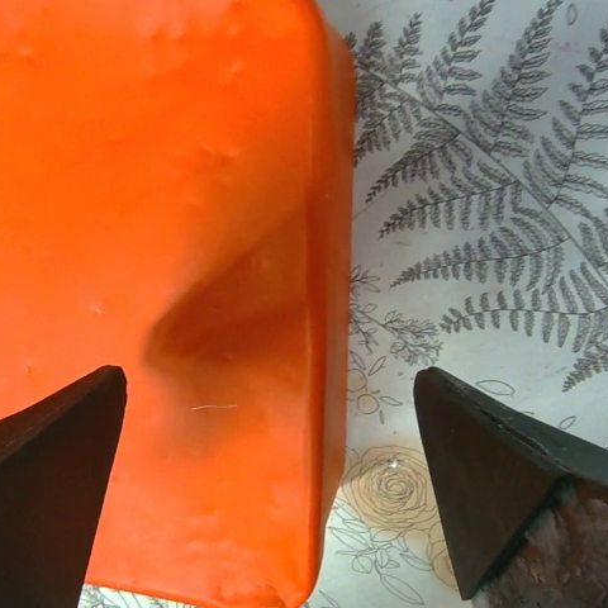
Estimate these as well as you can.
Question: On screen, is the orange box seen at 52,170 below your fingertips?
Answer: No.

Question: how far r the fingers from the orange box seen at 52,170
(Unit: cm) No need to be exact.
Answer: 8 centimetres.

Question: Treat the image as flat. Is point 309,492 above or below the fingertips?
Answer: Below.

